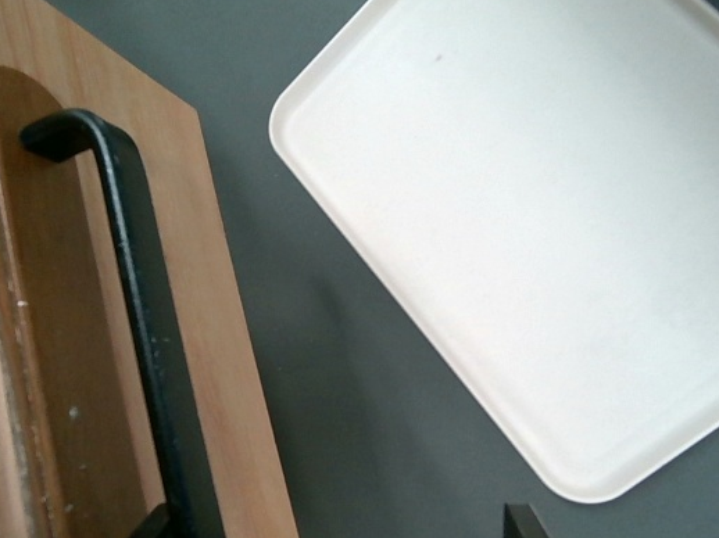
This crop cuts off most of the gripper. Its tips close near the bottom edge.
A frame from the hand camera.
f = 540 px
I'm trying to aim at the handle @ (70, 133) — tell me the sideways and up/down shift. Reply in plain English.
Move 0.084 m to the left and 0.112 m up to align with the handle @ (70, 133).
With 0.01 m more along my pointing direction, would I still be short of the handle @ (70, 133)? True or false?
true
